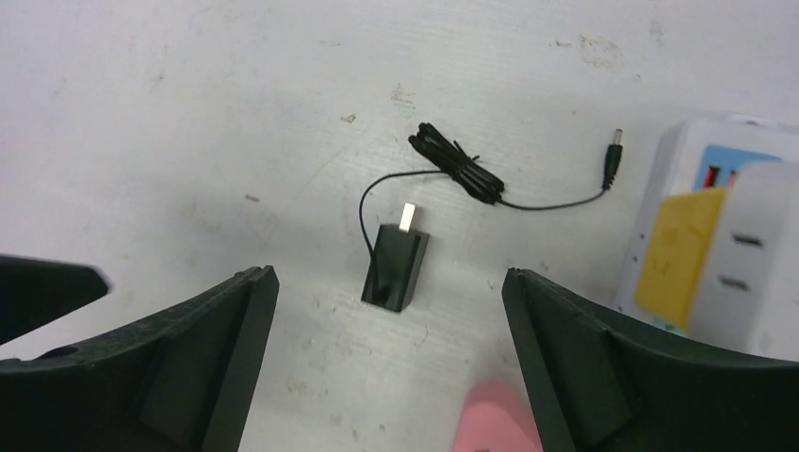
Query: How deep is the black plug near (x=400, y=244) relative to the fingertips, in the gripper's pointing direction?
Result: 6.2 cm
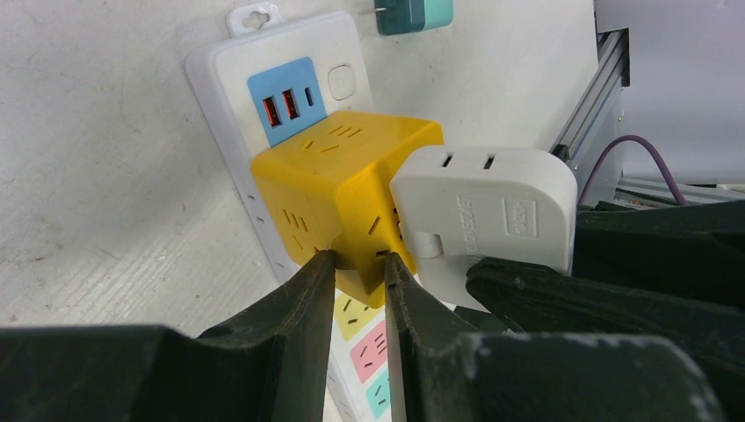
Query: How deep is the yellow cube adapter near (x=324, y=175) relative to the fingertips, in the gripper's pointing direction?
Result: 1.3 cm
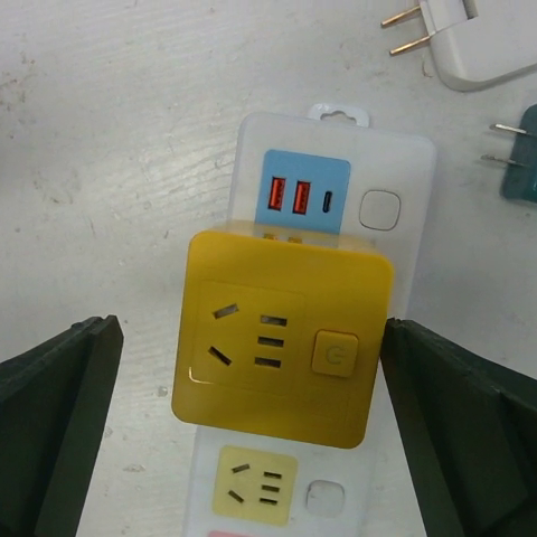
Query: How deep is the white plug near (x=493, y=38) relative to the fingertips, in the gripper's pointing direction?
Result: 11.1 cm
